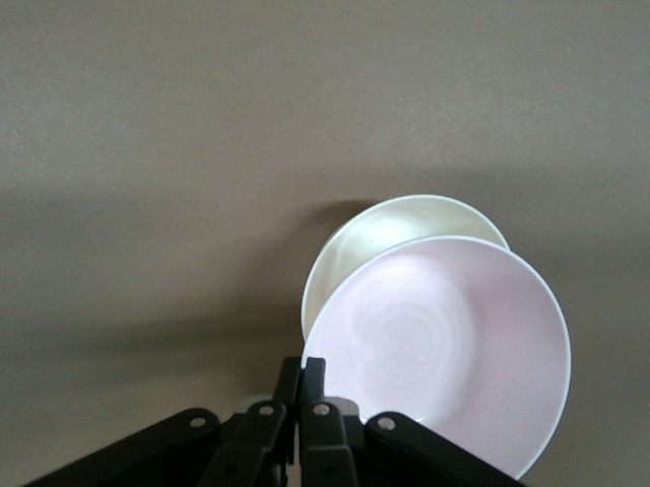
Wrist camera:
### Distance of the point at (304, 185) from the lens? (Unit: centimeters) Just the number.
22.1

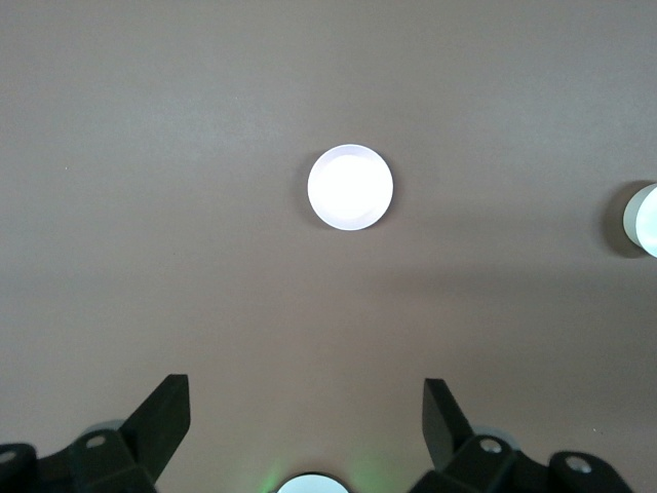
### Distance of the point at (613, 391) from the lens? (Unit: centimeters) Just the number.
64.3

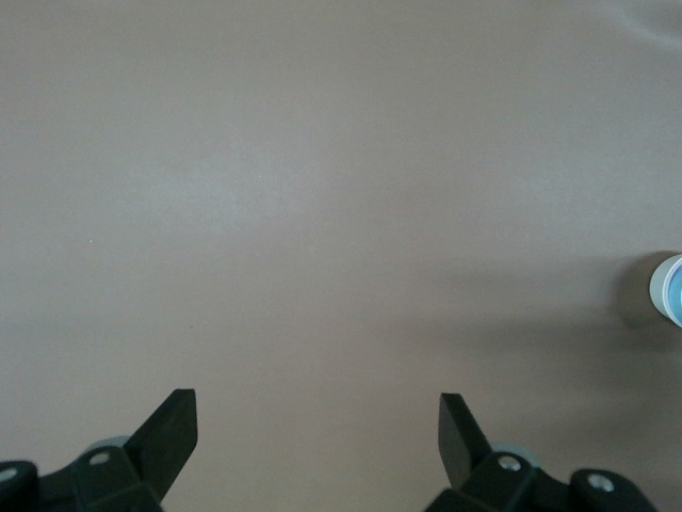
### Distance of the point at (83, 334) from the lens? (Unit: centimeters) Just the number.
64.8

